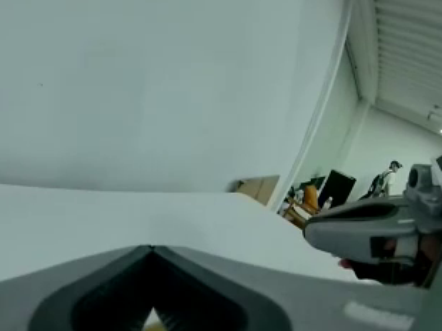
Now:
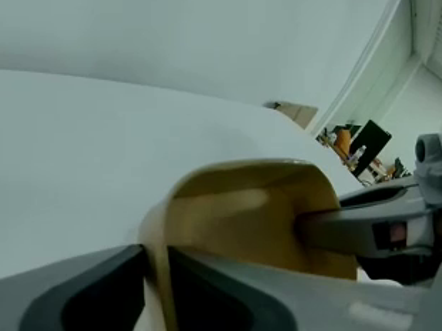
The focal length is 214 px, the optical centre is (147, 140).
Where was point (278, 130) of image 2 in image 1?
[242, 213]
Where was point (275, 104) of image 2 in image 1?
[238, 184]
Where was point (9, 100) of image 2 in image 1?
[8, 219]
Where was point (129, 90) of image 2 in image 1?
[109, 200]
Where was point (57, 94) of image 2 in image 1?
[49, 211]
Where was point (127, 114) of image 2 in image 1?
[111, 226]
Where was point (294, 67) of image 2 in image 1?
[250, 148]
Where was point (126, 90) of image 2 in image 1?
[106, 200]
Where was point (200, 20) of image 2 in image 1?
[165, 128]
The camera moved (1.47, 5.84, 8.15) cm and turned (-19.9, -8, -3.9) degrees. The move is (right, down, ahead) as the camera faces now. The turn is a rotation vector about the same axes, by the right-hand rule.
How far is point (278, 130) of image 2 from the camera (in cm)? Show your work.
Match in image 1: (242, 213)
Lens distortion: too large to triangulate
Depth by eye ≈ 48.7 cm
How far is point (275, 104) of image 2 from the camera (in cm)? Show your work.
Match in image 1: (238, 184)
Lens distortion: too large to triangulate
Depth by eye ≈ 84.6 cm
